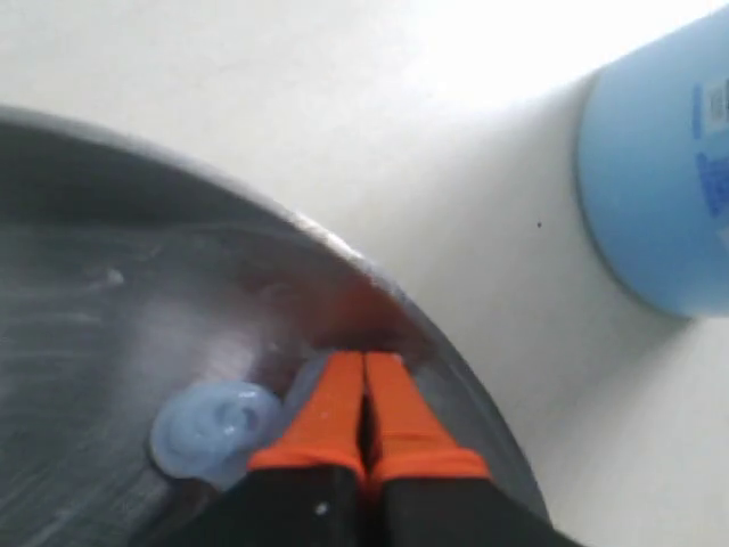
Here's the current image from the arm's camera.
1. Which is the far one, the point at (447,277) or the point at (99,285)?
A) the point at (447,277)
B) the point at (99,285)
A
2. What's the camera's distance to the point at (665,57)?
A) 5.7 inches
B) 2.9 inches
A
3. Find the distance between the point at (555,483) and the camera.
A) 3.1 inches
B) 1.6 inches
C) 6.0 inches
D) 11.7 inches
C
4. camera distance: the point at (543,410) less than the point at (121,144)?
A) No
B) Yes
A
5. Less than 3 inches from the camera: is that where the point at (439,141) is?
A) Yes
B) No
B
